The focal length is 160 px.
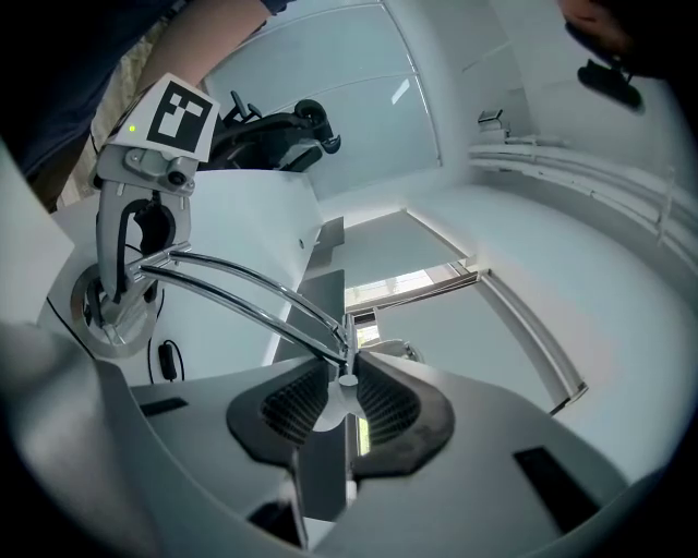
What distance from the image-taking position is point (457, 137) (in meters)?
1.439

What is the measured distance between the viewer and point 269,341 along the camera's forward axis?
0.505 meters

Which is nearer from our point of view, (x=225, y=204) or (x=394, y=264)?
(x=225, y=204)

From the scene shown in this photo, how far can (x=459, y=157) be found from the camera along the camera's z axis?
1.559 m

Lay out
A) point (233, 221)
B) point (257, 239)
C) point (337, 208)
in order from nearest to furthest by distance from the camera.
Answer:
1. point (233, 221)
2. point (257, 239)
3. point (337, 208)

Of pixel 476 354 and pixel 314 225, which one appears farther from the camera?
pixel 314 225

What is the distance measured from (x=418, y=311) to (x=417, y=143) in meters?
1.948

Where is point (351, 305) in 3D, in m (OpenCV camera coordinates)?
(0.024, 0.181, 0.954)

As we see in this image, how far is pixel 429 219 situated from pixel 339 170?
3.824 ft

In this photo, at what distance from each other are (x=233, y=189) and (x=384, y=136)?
183.0cm

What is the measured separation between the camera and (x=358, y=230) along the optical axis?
1.767m

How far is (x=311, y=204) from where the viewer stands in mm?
1538

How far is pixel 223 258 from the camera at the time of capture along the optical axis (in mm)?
408

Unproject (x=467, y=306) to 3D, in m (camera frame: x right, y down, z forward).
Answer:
(0.561, 0.150, 0.667)

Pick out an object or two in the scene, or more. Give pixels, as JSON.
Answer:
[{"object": "white bulb", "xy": [331, 410]}]

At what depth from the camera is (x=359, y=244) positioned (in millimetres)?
1443

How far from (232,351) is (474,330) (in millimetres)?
852

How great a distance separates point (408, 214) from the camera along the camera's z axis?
1.759 meters
